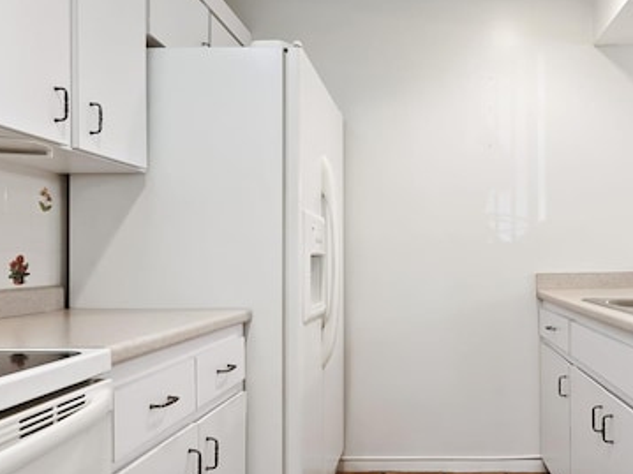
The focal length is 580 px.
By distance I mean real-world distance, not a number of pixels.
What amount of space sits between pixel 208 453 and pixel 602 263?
200 centimetres

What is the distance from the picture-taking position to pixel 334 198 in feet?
7.61

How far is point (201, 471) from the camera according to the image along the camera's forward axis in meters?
1.50

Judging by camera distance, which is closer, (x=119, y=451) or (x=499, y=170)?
(x=119, y=451)

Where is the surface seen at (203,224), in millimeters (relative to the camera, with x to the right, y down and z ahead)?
(-342, -37, 1906)

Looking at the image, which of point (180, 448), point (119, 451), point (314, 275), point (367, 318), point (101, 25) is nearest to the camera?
point (119, 451)

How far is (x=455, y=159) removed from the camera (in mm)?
2737

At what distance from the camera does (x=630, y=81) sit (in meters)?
2.61

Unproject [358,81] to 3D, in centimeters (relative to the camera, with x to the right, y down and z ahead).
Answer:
(21, -75, 283)

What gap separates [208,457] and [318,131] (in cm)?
117

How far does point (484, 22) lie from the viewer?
8.97 ft

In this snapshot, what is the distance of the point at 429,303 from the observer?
9.00 feet

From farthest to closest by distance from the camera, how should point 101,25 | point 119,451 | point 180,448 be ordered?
point 101,25
point 180,448
point 119,451

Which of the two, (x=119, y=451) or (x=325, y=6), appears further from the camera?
(x=325, y=6)

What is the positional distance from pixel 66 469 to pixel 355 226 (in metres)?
1.95

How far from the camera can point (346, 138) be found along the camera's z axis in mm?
2832

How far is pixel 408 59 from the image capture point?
2.79 m

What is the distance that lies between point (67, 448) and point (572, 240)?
2.32 metres

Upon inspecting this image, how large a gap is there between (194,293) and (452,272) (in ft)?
4.33

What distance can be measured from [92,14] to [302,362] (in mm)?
1151

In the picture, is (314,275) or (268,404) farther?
(314,275)

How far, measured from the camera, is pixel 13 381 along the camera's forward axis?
881 millimetres

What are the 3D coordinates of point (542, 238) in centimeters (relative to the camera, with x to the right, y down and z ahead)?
(108, 1, 266)
